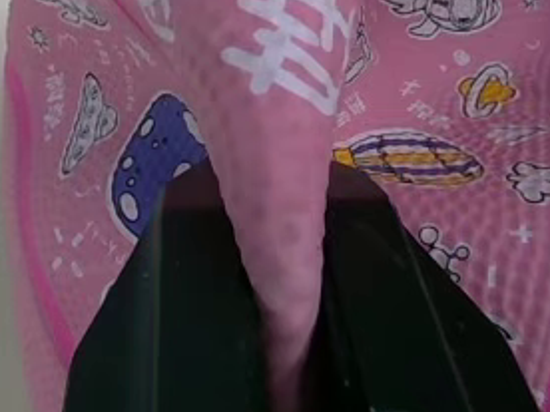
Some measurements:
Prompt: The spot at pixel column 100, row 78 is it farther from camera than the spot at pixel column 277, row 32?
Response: Yes

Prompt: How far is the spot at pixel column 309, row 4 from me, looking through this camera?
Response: 0.066 m or so.

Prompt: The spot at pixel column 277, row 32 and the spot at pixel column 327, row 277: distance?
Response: Close to 0.021 m.

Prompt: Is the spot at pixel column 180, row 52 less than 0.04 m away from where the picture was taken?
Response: No

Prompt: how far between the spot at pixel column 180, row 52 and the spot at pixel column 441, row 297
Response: ~0.030 m

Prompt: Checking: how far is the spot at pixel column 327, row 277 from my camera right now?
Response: Approximately 0.068 m.

